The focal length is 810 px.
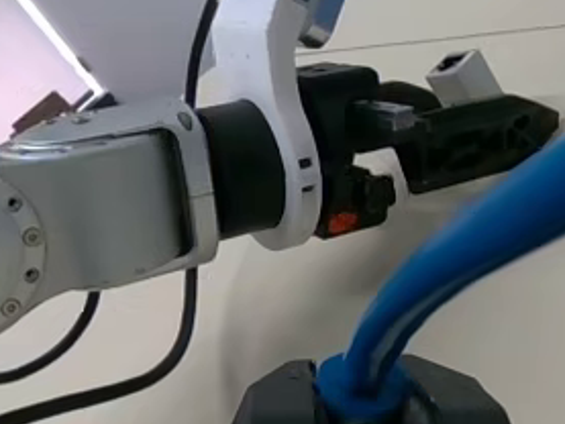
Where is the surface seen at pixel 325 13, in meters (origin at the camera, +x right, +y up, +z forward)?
(0.014, 0.065, 0.278)

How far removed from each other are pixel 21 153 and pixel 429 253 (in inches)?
8.01

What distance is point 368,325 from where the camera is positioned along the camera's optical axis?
7.6 cm

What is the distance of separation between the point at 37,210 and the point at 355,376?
180mm

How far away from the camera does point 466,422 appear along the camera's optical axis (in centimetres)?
7.5

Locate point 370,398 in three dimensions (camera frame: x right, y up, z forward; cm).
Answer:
(0.9, -2.0, 8.4)

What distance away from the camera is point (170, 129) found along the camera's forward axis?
0.864 ft

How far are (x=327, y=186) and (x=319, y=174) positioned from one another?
0.012 metres

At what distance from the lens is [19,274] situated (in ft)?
0.790

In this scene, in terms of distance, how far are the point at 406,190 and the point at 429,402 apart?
0.268m

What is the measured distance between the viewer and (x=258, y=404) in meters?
0.080

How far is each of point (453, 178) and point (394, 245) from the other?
0.035 meters

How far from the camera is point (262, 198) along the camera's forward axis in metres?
0.277

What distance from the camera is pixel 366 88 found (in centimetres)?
29.7

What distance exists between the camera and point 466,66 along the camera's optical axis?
1.067 ft

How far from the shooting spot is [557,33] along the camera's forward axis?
37.0 centimetres

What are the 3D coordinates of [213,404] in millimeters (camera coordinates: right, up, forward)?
(-27, -77, 313)
